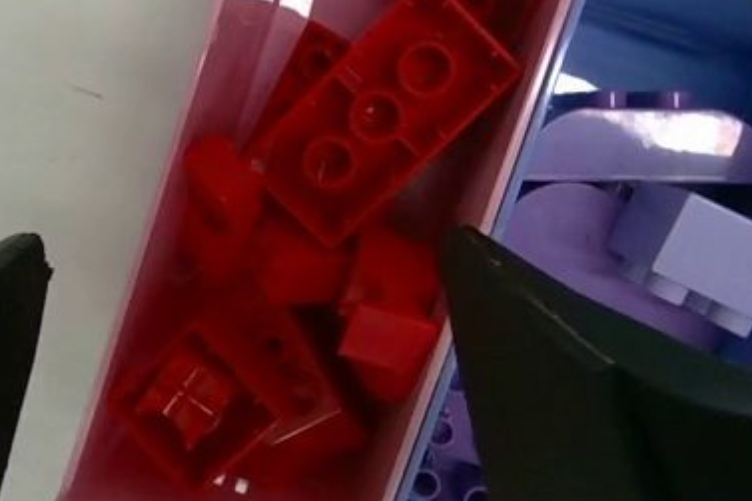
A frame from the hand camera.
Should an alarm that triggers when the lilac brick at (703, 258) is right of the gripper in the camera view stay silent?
no
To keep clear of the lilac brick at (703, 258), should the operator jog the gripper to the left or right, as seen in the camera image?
left
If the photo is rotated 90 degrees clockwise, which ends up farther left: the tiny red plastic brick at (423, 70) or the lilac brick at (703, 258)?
the lilac brick
